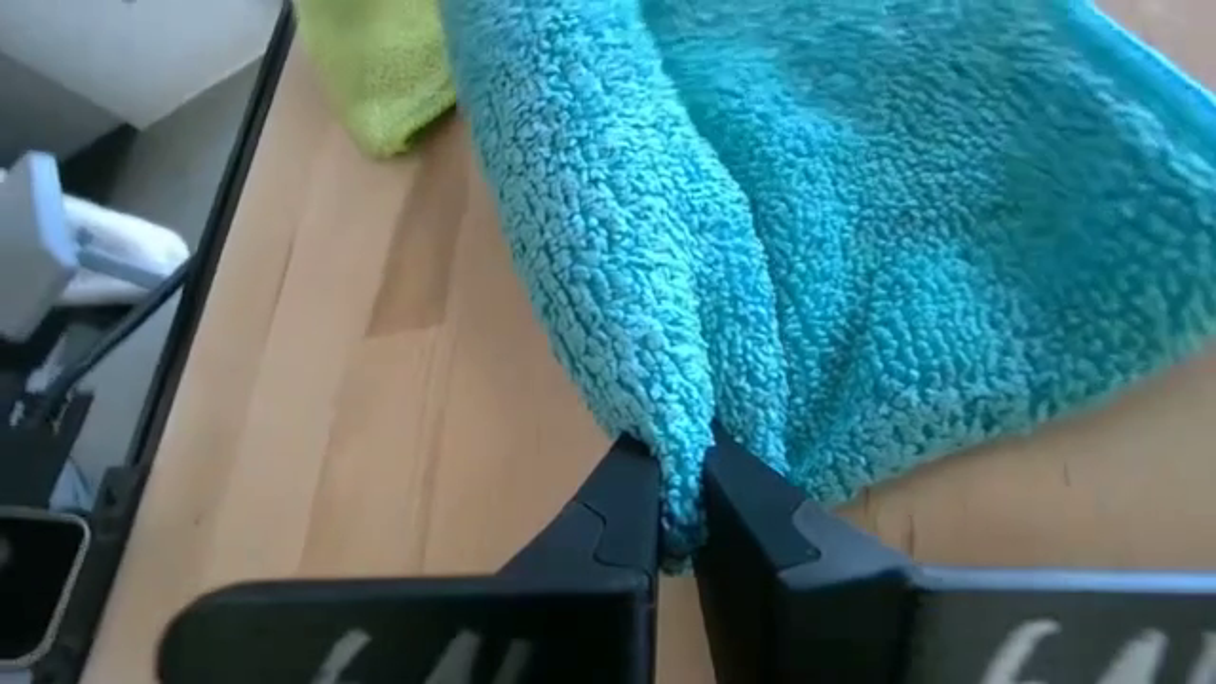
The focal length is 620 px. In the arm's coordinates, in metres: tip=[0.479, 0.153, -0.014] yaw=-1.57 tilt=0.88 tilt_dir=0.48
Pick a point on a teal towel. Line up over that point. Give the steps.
Teal towel: pixel (669, 441)
Spot straight below the gripper: (668, 449)
Gap right in the picture: about 0.007 m
Gap up in the picture: about -0.003 m
Picture right, in the arm's axes = (cos(yaw), sin(yaw)) = (cos(-1.57), sin(-1.57)) = (0.001, -1.000)
Picture up, in the arm's axes = (-sin(yaw), cos(yaw)) = (1.000, 0.001)
Move = gap right * picture right + gap up * picture up = 0.007 * (0.001, -1.000) + (-0.003) * (1.000, 0.001) = (-0.003, -0.007) m
New position = tip + move = (0.479, 0.153) + (-0.003, -0.007) = (0.476, 0.146) m
Distance to move = sqrt((-0.003)^2 + (-0.007)^2) = 0.008 m
Already lined up (within 0.02 m)? 0.008 < 0.02, so yes
